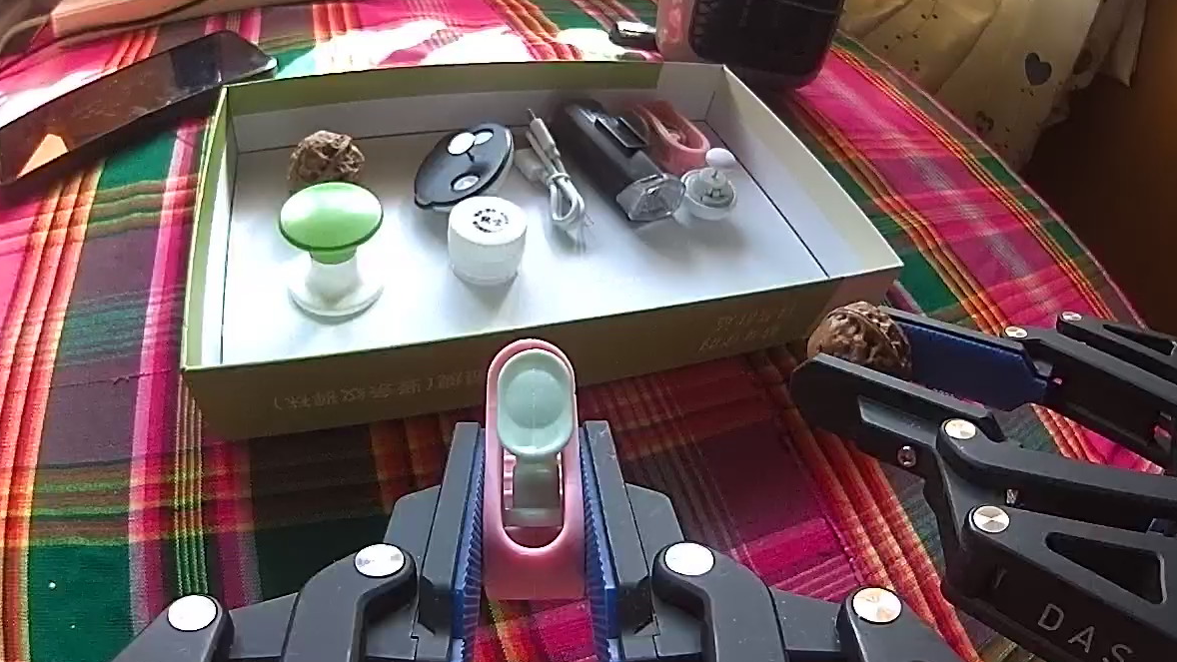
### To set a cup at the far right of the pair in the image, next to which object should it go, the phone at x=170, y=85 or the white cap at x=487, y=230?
the white cap

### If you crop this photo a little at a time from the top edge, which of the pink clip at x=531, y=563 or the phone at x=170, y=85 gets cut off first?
the phone

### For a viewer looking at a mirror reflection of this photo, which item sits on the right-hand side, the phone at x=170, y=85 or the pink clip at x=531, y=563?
the phone

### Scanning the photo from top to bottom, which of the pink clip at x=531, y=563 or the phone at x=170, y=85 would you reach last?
the pink clip

